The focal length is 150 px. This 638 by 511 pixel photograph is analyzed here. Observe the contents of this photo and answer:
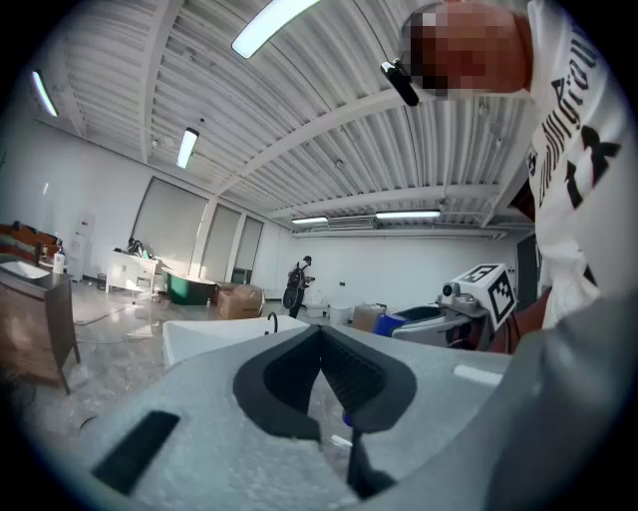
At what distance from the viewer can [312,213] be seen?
4418 mm

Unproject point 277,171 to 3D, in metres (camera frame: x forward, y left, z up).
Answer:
(2.644, 0.814, 1.589)

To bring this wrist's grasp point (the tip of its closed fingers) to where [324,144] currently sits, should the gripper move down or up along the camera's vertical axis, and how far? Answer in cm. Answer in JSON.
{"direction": "up", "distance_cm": 162.4}

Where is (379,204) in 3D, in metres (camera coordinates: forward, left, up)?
(3.216, -1.356, 1.126)

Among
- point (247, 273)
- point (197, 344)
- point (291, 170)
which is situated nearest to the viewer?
point (197, 344)

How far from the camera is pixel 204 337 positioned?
1.101 meters

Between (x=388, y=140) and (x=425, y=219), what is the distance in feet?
8.922

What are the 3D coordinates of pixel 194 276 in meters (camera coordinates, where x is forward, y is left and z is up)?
(3.298, 3.306, -0.626)

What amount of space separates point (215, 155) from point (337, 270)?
4.387 metres

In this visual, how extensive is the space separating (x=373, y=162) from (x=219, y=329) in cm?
295.9

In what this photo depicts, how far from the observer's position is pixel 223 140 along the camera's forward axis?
1851mm

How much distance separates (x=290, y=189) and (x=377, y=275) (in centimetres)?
325.6

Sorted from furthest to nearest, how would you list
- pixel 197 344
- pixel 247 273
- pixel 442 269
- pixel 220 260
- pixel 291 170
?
pixel 247 273, pixel 220 260, pixel 442 269, pixel 291 170, pixel 197 344

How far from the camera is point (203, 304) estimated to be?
2.927 meters

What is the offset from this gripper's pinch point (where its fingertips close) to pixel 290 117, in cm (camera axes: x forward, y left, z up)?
(133.7, 36.4, 171.1)

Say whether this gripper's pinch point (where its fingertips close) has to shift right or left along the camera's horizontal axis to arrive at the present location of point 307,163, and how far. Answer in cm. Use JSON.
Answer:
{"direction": "left", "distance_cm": 21.8}

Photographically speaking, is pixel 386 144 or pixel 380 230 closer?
pixel 386 144

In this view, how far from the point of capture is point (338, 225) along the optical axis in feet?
13.748

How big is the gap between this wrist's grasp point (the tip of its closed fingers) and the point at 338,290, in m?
4.748

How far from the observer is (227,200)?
390.4 cm

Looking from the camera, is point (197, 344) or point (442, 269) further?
point (442, 269)

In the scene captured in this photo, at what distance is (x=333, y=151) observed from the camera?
1.996 meters

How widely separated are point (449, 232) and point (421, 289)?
161.4 cm

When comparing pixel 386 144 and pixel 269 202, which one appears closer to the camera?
pixel 386 144

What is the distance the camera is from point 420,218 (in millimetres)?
3464

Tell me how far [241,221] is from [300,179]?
2.596 m

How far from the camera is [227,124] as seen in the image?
153.5cm
